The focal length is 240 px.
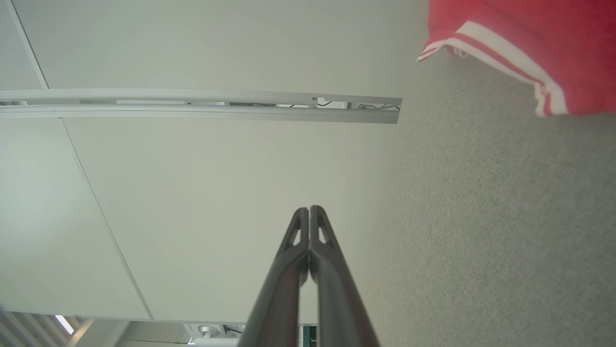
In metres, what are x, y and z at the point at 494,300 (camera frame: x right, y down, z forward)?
(0.137, 0.078, 0.169)

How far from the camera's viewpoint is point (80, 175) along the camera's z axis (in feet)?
2.513

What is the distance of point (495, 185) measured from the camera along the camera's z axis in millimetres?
170

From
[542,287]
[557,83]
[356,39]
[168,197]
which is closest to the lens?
[557,83]

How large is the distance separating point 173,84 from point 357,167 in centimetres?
58.2

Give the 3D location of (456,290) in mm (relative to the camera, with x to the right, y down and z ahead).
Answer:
(134, 86, 209)

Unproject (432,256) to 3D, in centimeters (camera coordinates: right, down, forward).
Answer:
(13.4, 6.7, 25.1)

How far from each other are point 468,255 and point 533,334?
6.7 centimetres

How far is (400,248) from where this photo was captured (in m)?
0.337

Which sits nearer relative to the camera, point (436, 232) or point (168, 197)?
point (436, 232)

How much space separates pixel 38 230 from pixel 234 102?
3.076 feet

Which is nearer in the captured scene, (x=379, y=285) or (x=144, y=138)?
(x=379, y=285)

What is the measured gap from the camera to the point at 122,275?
985 mm

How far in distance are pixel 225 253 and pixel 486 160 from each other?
0.921 meters

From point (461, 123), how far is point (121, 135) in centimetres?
86.4

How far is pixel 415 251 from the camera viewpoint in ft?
0.952

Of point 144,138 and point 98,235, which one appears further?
point 98,235

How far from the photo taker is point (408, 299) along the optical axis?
30.3 centimetres

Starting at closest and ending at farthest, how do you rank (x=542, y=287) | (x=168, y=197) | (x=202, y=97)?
(x=542, y=287) → (x=202, y=97) → (x=168, y=197)

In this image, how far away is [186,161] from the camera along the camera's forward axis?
2.454ft

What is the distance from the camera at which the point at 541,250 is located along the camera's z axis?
0.448ft

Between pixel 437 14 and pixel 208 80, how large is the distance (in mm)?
610

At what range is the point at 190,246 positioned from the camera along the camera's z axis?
91.5 cm
